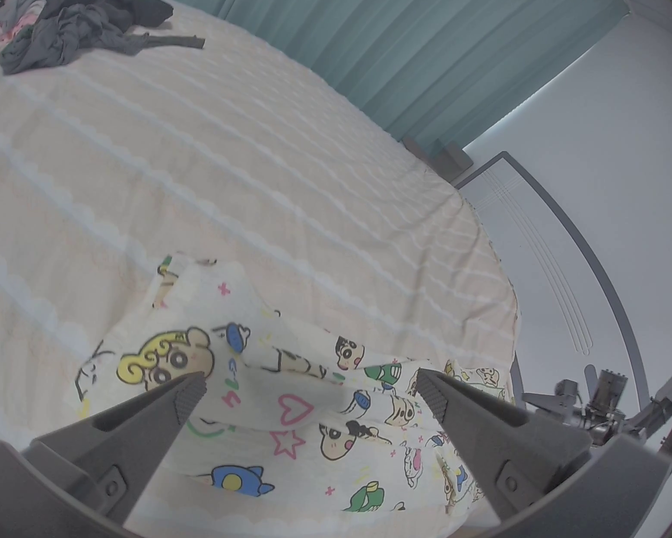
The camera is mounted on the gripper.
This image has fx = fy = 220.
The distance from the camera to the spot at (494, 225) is 97.8 centimeters.
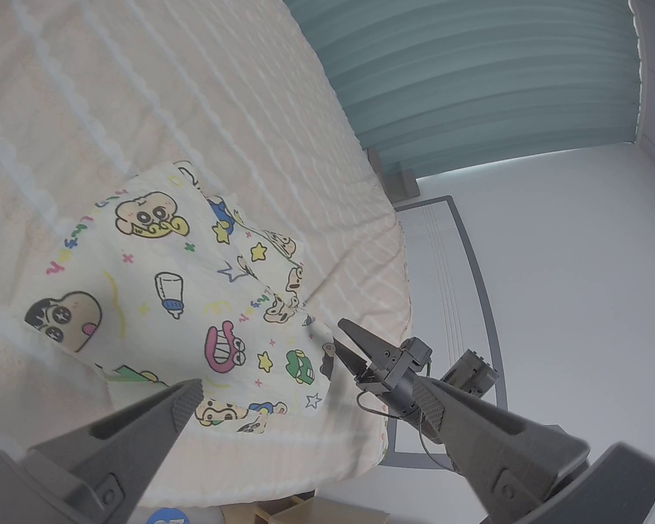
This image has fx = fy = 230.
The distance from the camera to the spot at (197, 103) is 22.6 centimeters.
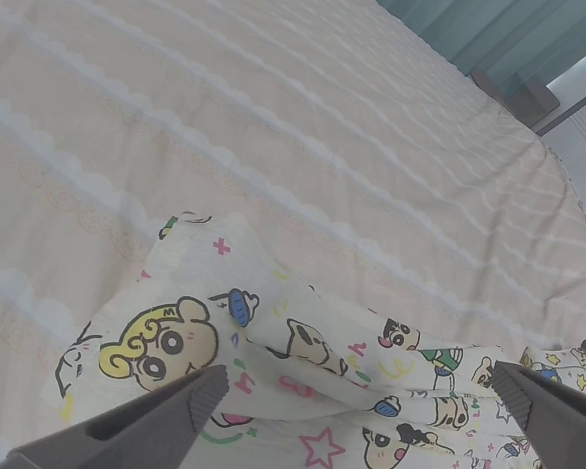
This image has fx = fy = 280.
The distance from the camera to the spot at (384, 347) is 18.3 centimeters.
